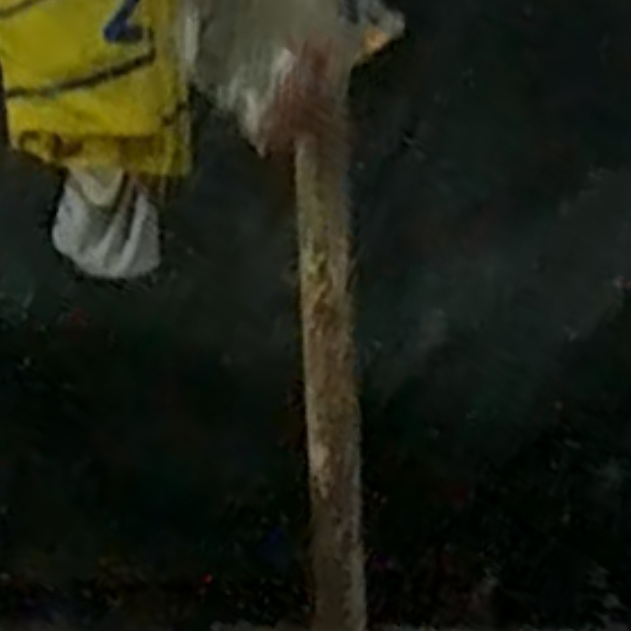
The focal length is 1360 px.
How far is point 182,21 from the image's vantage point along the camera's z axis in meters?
1.38

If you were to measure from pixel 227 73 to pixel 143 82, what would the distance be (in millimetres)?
92

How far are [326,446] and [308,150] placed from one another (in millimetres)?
332

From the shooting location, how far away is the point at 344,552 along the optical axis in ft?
5.17

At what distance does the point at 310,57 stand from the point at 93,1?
22.0 centimetres

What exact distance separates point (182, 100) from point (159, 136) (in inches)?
2.31

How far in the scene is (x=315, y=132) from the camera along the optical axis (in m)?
1.46

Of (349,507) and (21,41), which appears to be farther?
(349,507)

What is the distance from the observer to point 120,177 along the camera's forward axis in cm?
147.8

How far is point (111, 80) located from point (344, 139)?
264mm

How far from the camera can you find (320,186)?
147.9cm

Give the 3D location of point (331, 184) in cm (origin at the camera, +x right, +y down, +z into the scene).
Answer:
(1.8, -14.3, 149.0)

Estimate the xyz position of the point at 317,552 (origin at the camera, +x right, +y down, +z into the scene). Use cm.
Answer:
(0.3, 27.3, 155.9)

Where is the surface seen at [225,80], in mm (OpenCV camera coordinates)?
(-89, -234, 1373)

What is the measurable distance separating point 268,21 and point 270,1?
0.80 inches

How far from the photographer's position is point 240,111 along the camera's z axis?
54.43 inches

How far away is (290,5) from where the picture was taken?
1373mm

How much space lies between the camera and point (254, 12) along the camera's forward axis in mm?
1362

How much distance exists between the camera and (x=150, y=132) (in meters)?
1.46

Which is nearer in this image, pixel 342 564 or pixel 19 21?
pixel 19 21
